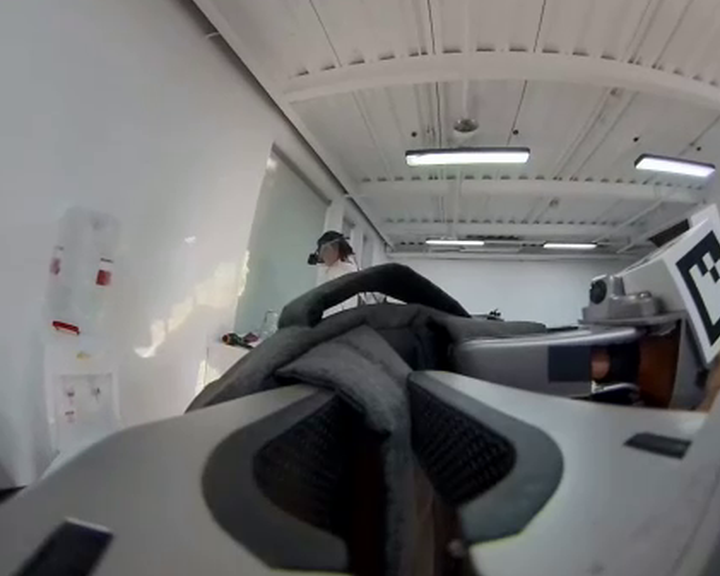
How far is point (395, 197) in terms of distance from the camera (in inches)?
141.23

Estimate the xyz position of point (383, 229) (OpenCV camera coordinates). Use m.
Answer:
(0.437, -1.050, 4.560)

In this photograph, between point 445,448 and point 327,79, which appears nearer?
point 445,448

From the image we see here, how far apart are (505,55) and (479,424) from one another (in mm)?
2083

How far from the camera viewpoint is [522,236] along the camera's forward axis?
4116 millimetres

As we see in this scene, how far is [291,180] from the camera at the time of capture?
254.1cm

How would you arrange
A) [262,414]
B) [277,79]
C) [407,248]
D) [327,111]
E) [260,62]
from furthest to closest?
[407,248]
[327,111]
[277,79]
[260,62]
[262,414]

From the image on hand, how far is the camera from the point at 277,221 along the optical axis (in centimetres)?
238.7

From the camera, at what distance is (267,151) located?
190.6cm

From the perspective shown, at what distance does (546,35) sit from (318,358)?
6.945 feet

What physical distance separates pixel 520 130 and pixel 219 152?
101.75 inches

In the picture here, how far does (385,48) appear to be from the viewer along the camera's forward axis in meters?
1.29

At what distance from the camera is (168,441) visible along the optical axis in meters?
0.06

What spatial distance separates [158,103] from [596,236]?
19.587 feet

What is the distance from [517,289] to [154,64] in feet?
18.01

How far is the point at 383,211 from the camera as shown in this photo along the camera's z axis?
4.18 meters

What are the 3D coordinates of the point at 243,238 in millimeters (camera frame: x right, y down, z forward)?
(-880, -354, 1824)

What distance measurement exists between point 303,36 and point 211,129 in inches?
35.41

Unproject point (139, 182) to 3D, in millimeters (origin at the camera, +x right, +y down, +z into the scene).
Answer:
(-1118, -484, 994)

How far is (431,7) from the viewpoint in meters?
0.93

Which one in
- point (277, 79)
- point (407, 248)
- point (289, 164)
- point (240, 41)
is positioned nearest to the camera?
point (240, 41)

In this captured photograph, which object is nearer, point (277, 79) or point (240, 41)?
point (240, 41)

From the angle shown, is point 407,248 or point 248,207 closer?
point 248,207
